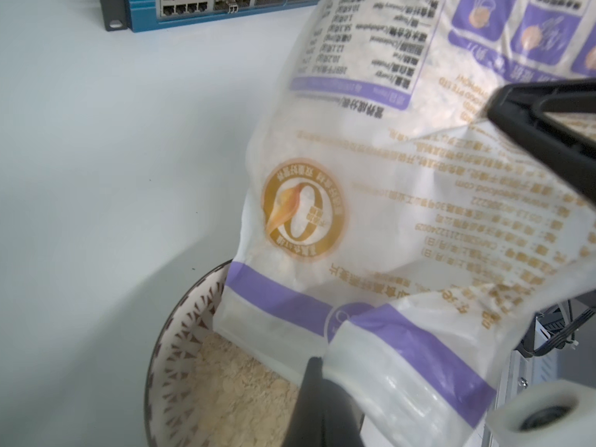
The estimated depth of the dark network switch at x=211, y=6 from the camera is 0.305 m.
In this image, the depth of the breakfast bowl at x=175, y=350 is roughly 0.132 m.
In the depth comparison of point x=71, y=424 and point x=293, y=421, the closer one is point x=293, y=421.
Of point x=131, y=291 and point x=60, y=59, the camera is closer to point x=131, y=291.
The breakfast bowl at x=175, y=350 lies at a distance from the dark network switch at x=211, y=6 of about 0.342 m.
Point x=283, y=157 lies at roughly 0.118 m from the camera.
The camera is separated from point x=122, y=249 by 0.185 m.
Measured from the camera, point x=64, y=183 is 0.189 m away.
